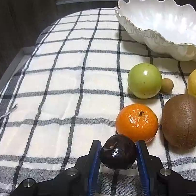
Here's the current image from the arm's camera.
Operator: Tell me whether the point at (13, 6) is closer to the camera than the checked cloth at pixel (62, 92). Write 1 for yes and 0 for no.
Robot: 0
Operator: Now find how far the point at (13, 6) is from the checked cloth at pixel (62, 92).
Robot: Roughly 1.026 m
Operator: What depth does the camera see the point at (100, 112) at?
Robot: Roughly 0.197 m
Operator: Estimate depth: the point at (171, 183).
Robot: Roughly 0.058 m
Operator: Taking depth into account, what's the distance between the point at (155, 129) and the point at (66, 125)?
Robot: Roughly 0.111 m
Operator: Depth to the point at (183, 154), please.
Robot: Roughly 0.147 m
